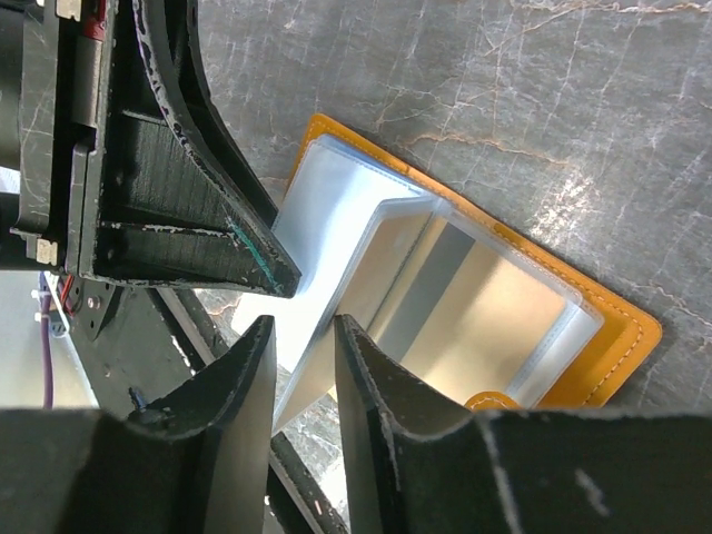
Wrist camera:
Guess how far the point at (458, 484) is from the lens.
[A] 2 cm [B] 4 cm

[B] 4 cm

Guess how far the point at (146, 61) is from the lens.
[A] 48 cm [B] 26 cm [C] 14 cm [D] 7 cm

[C] 14 cm

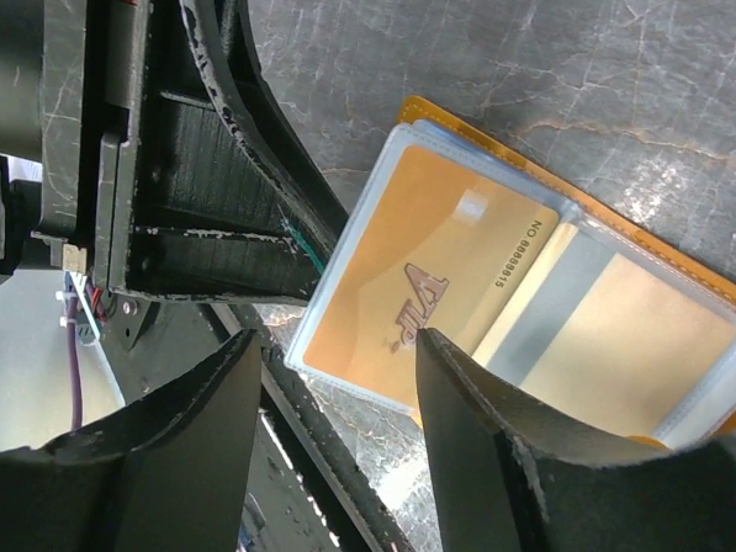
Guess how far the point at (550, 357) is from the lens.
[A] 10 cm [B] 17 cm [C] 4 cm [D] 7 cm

[B] 17 cm

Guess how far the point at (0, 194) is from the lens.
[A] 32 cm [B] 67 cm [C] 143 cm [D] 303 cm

[A] 32 cm

